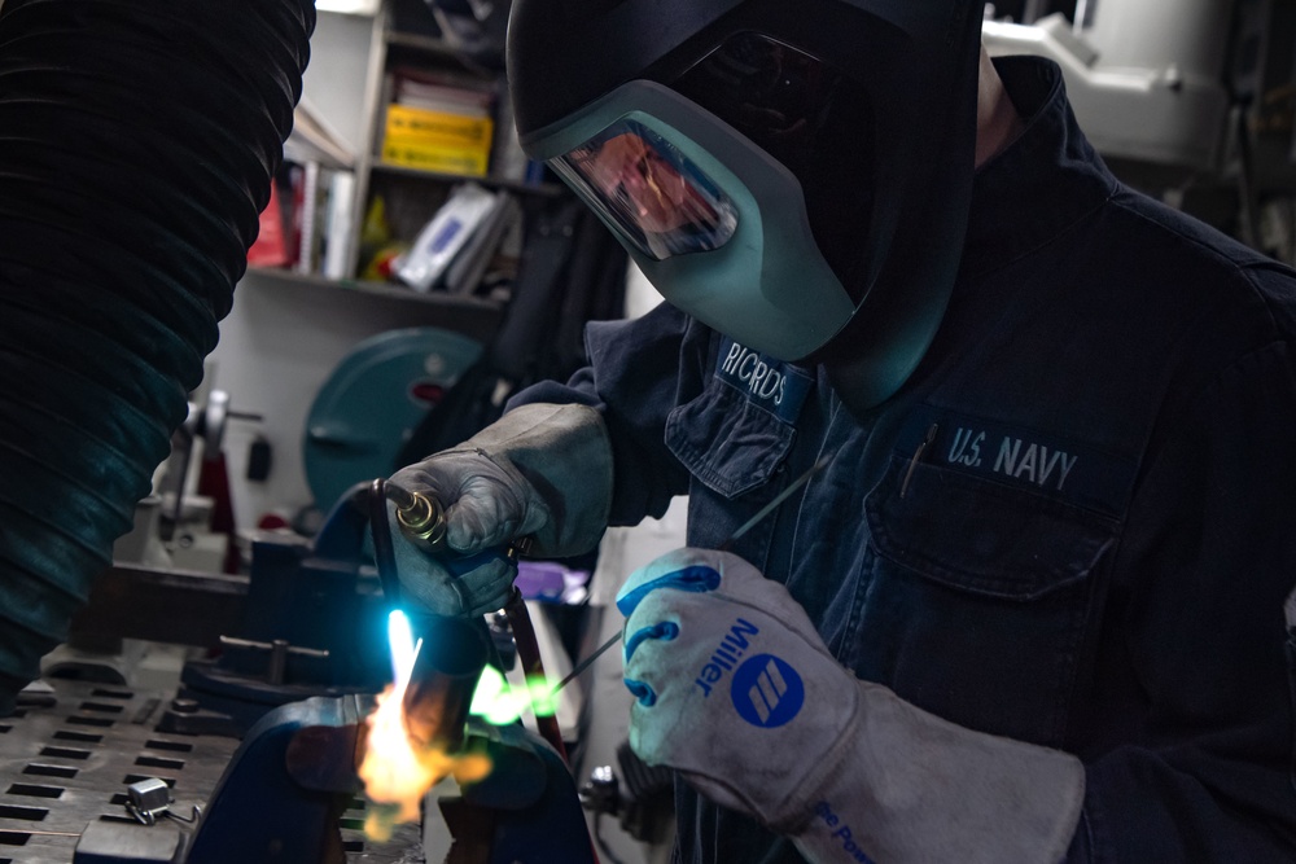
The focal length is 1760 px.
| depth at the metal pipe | 117 centimeters |
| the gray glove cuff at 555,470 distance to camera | 149 centimeters |
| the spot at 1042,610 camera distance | 122 centimeters |
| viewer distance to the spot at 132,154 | 114 centimeters |
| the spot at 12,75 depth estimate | 116 centimeters |
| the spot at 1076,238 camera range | 127 centimeters |
